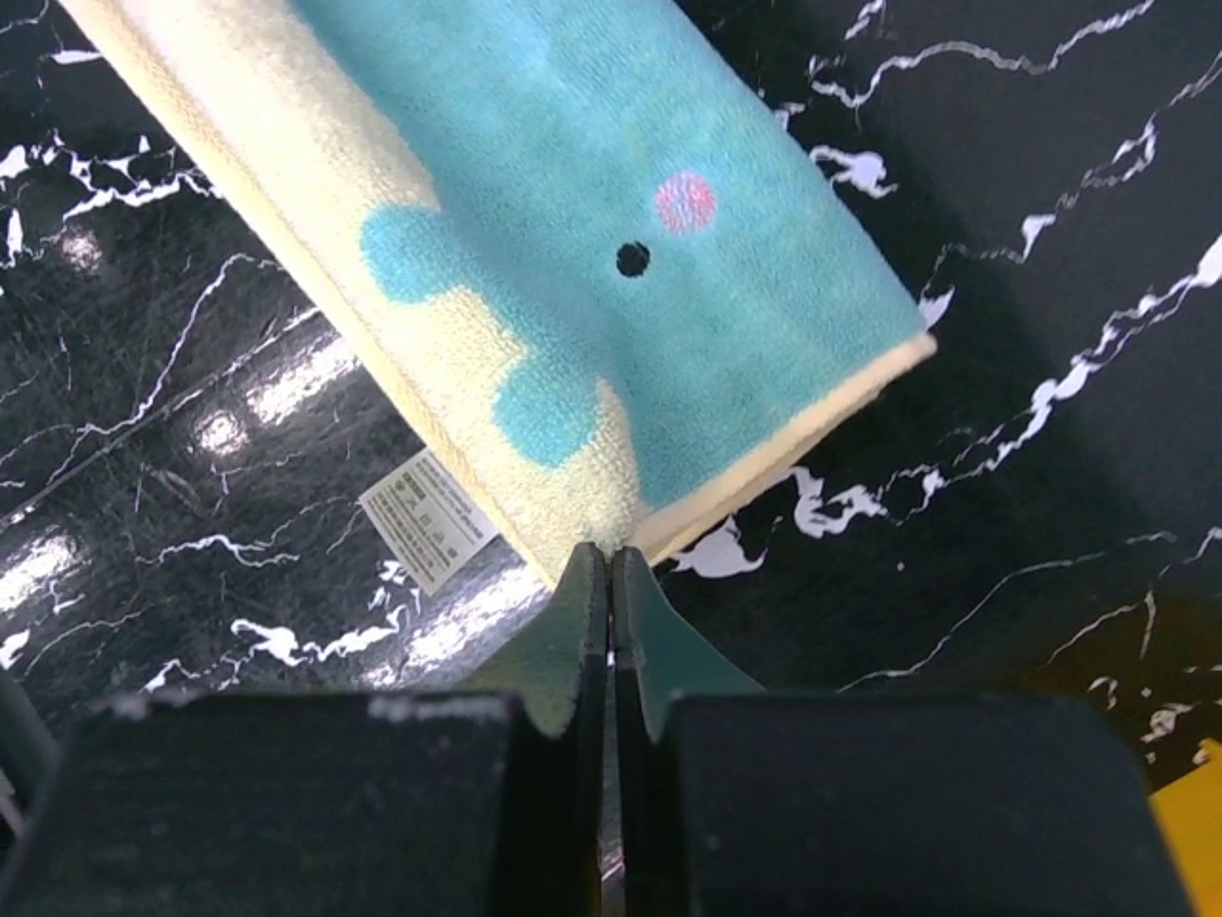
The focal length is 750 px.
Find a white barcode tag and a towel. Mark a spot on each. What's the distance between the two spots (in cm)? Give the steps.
White barcode tag: pixel (430, 524), depth ≈ 21.1 cm
Towel: pixel (579, 253), depth ≈ 18.4 cm
Offset across the image ≈ 8.1 cm
Depth offset = 21.1 - 18.4 = 2.7 cm
Distance = √(offset across the image² + depth offset²) = √(8.1² + 2.7²) = 8.5 cm
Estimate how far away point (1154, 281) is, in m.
0.19
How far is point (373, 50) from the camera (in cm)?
18.6
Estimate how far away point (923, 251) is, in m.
0.20
